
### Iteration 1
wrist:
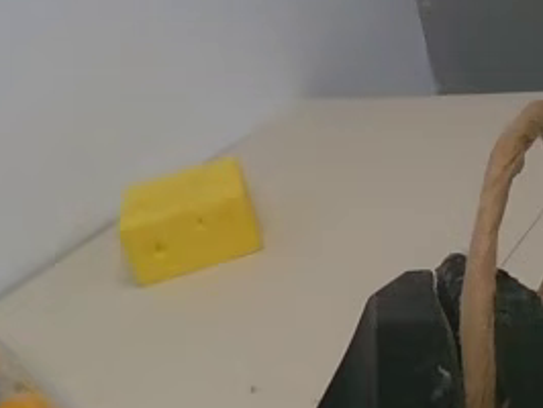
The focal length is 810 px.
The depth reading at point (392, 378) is 7 cm.
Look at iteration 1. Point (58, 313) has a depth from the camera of 62 cm.

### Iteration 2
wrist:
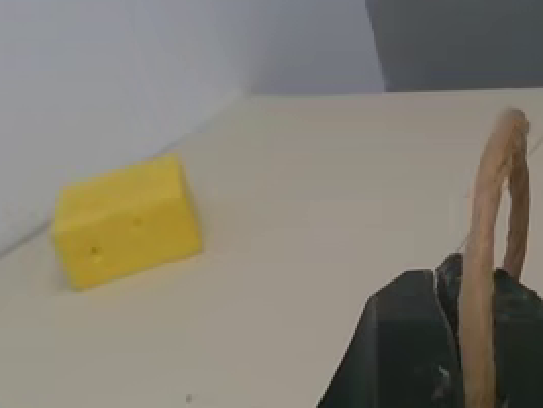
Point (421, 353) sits 7 cm from the camera.
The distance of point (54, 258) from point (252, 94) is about 35 cm.
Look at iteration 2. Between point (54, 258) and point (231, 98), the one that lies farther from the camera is point (231, 98).
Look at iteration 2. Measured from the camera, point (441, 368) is 7 cm away.
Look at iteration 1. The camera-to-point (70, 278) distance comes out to 67 cm.
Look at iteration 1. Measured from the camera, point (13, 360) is 54 cm away.
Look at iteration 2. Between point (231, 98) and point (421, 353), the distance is 85 cm.
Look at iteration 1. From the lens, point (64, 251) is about 73 cm away.
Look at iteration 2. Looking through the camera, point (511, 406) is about 6 cm away.
